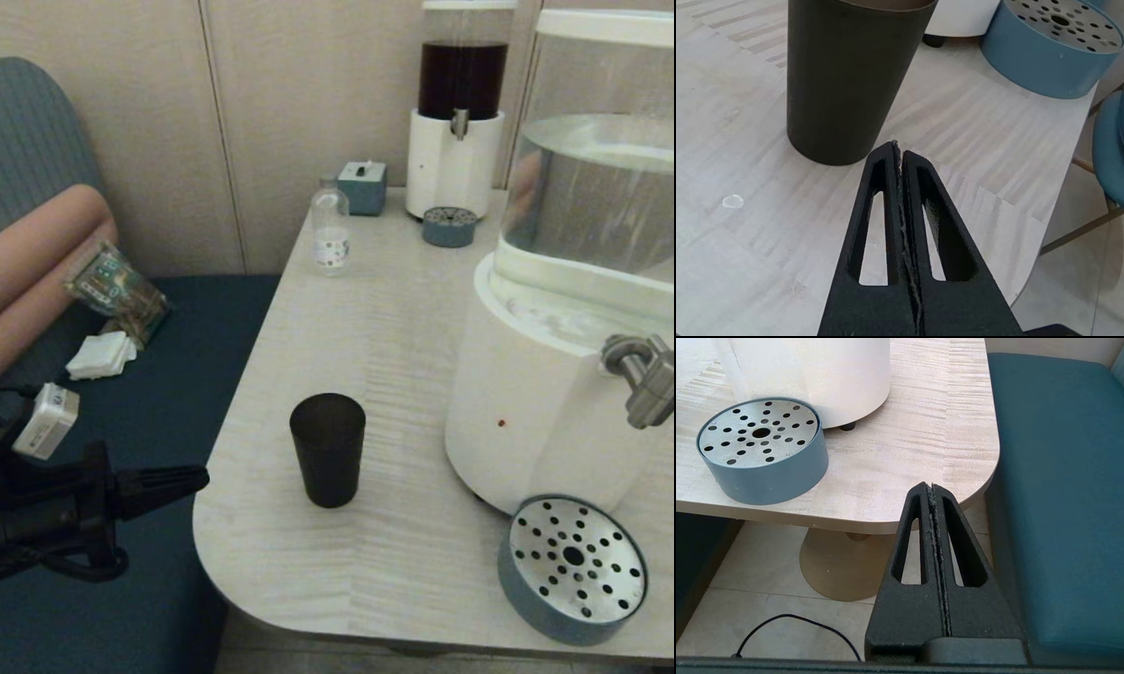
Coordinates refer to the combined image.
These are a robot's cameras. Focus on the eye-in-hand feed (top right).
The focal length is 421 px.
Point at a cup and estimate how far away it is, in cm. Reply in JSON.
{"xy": [850, 54], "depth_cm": 21.6}
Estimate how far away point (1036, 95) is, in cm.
39.0
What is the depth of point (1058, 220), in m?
1.324
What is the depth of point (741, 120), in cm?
29.6
